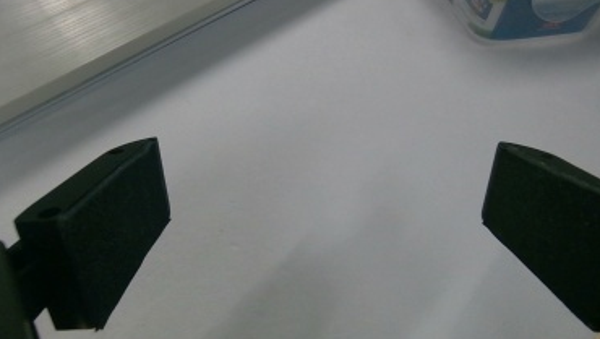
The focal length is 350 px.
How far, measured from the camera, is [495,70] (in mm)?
217

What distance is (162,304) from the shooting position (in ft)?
0.461

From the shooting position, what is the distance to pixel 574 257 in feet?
0.230

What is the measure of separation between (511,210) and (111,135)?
0.191 meters

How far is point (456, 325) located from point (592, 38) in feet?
0.741

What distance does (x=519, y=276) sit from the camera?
144 millimetres

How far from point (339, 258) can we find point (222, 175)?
0.230 ft

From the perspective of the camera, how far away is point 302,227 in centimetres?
15.8

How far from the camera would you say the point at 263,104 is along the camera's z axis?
0.668ft

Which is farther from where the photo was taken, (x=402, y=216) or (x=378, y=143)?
(x=378, y=143)

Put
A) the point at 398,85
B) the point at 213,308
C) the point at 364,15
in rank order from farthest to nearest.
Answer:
the point at 364,15, the point at 398,85, the point at 213,308

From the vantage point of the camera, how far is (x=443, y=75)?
21.5 cm

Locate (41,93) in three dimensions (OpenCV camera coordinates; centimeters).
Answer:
(-14.6, -4.3, 19.7)

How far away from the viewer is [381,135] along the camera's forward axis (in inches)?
7.42

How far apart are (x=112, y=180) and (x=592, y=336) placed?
0.559ft

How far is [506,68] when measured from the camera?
21.7 cm

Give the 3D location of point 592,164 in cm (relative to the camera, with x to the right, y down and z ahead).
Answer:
(14.7, -0.2, 17.5)

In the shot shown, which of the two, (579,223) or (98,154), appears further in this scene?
(98,154)

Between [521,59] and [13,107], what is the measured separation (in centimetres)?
30.3

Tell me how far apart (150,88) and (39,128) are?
63 mm

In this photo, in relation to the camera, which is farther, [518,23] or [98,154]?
[518,23]

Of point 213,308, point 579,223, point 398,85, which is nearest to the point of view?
point 579,223

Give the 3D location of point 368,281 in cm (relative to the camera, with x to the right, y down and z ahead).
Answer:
(2.8, 4.6, 14.4)
